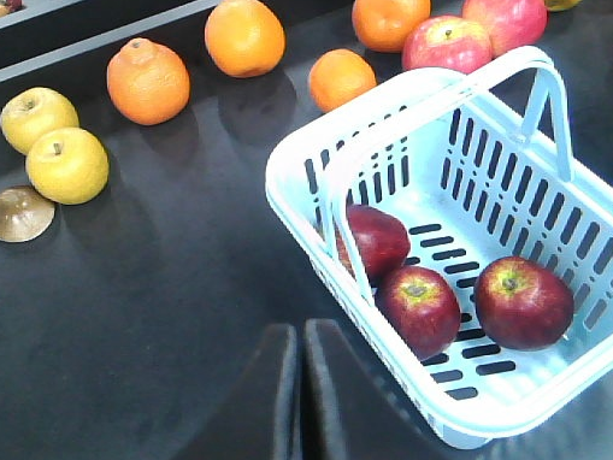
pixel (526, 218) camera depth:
0.496 meters.
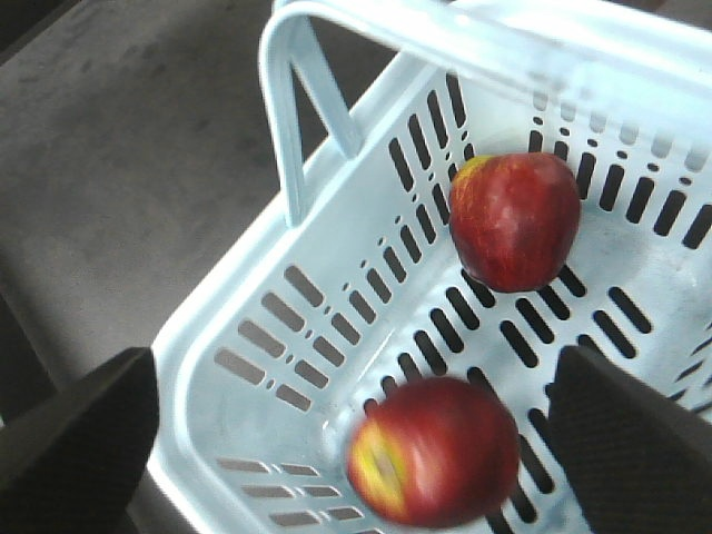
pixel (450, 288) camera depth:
0.370 meters.
